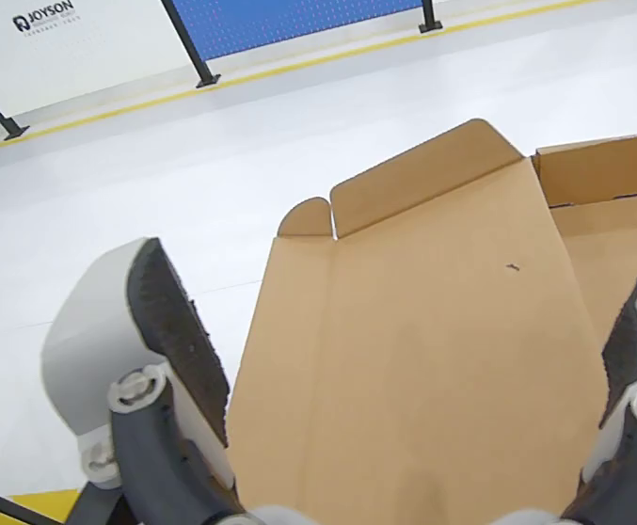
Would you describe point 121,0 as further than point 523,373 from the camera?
Yes

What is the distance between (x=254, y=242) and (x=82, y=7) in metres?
1.985

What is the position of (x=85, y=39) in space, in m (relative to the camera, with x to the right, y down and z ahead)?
(-1.329, -1.271, 2.737)

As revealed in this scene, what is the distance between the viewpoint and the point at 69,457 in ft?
3.968

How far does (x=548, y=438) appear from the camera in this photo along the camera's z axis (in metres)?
0.215

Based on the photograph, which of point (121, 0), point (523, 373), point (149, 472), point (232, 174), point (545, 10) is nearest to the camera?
point (149, 472)

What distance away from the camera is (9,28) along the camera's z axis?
2.694 metres

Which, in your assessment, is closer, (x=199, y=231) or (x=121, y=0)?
(x=199, y=231)

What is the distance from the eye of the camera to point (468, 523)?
0.216m

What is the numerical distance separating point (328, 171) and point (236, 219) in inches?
15.43

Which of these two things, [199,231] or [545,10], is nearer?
[199,231]

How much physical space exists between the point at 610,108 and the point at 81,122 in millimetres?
2804

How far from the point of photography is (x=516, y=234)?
1.015 feet

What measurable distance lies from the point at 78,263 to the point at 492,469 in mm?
1869

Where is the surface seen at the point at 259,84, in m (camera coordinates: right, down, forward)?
(-0.326, -0.984, 2.549)

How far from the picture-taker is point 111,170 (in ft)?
7.516

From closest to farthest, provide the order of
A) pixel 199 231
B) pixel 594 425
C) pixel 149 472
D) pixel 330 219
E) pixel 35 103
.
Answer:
pixel 149 472 → pixel 594 425 → pixel 330 219 → pixel 199 231 → pixel 35 103

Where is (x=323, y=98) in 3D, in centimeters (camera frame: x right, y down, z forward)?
(2.2, -80.5, 222.3)

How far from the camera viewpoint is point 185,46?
270.9cm

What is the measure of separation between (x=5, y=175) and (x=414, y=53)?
2.254m

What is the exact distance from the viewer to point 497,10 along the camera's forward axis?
8.021ft

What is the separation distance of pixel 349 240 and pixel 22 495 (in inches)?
47.52

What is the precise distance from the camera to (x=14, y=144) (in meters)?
2.875
